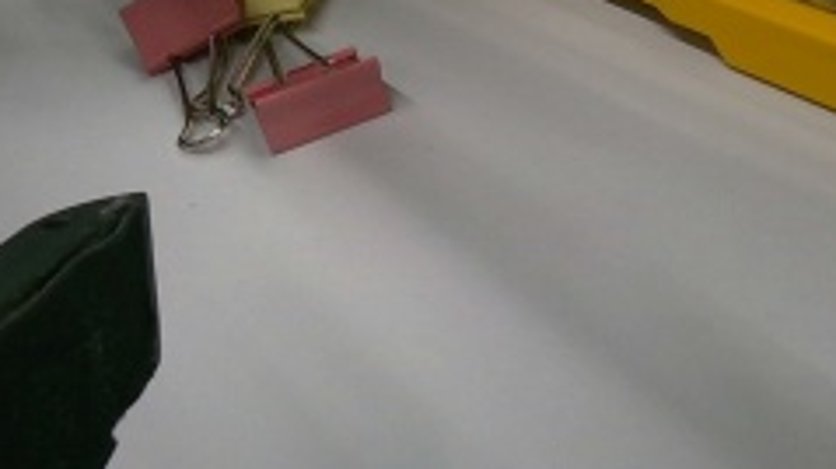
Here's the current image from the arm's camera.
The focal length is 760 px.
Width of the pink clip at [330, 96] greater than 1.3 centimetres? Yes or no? Yes.
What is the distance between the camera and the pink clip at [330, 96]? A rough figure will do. The pink clip at [330, 96] sits about 24 centimetres away.
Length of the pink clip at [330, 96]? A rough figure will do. 4 centimetres or so.
